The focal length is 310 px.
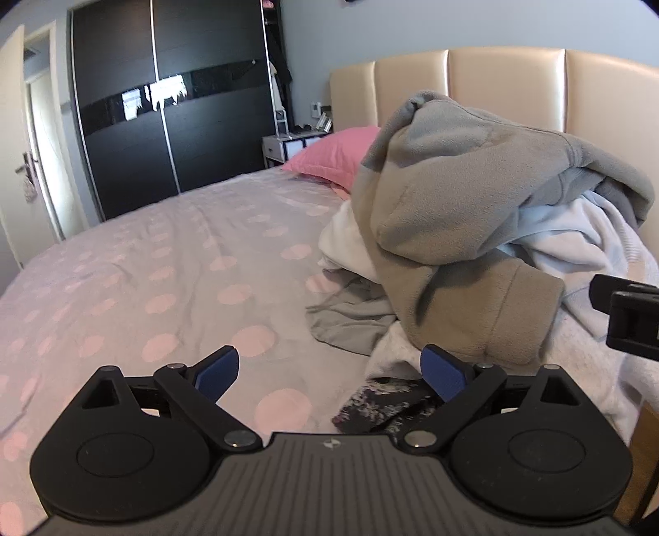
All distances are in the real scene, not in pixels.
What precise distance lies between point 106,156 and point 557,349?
274.4 centimetres

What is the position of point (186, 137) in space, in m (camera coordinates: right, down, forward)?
(-1.161, -1.089, 2.087)

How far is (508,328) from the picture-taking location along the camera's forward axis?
25.7 centimetres

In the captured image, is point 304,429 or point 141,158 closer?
point 304,429

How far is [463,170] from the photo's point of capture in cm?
31.0

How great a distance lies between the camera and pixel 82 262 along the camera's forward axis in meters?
0.836

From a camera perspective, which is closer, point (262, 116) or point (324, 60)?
point (324, 60)

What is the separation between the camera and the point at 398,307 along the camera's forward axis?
34.5cm

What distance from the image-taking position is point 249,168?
2.437m

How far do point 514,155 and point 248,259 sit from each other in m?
0.604

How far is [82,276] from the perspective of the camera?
2.447 feet

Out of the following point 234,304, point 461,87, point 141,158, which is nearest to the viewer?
point 234,304

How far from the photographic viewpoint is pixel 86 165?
5.705 ft

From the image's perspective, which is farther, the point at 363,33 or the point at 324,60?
the point at 324,60

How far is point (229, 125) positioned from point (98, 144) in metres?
1.122

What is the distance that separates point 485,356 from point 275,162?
2.039 meters

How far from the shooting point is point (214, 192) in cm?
131.8

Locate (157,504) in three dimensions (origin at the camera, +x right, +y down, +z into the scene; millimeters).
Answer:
(-31, 41, 36)

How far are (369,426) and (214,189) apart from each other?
4.545ft

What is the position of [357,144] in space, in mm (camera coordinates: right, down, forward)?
(95, -469, 1042)

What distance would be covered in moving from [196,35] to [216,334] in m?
2.501

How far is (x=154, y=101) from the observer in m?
1.826

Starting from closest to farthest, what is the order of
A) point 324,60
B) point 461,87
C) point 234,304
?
point 234,304 → point 461,87 → point 324,60
